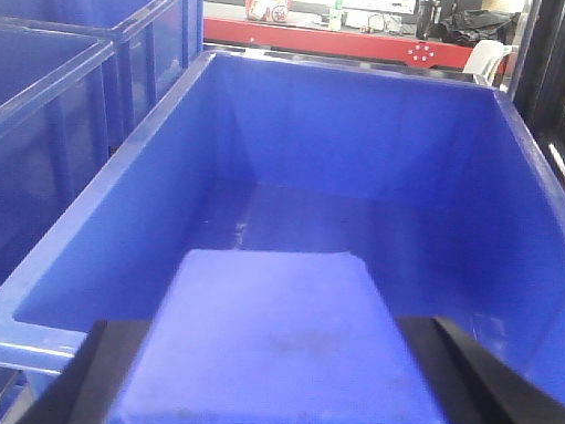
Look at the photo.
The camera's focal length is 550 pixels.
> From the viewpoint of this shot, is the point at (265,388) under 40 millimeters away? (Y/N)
N
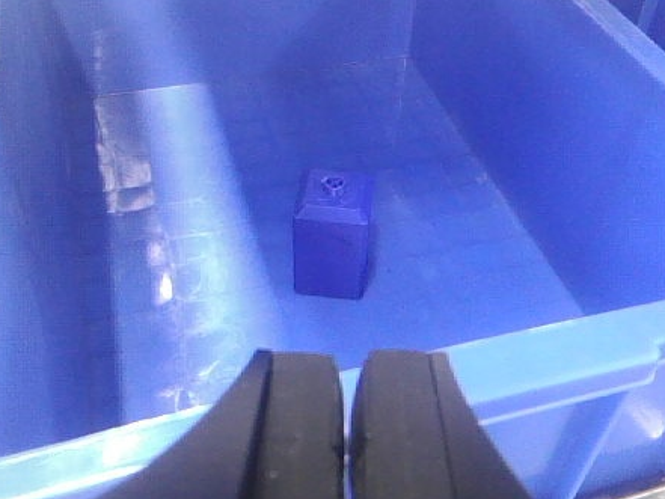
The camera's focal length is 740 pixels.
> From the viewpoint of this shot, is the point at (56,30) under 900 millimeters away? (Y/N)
Y
